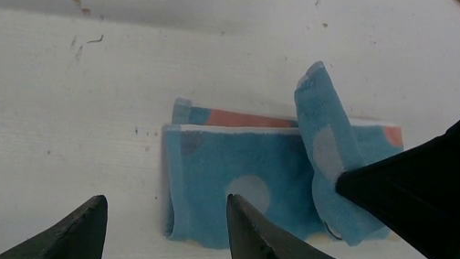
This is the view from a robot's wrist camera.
**How far back from the lens is the blue towel at pixel column 339, row 148? [inches]**
Maybe 9.4 inches.

